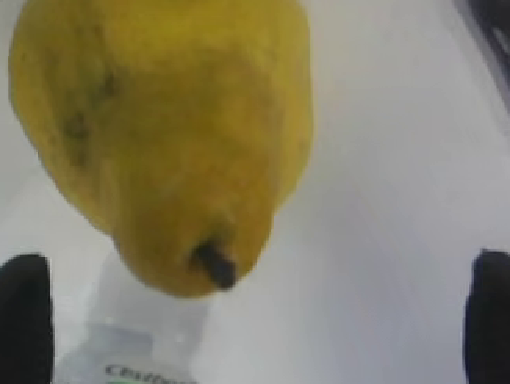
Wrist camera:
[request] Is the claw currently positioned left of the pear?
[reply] Nope
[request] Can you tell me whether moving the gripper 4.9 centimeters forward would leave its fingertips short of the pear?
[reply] Nope
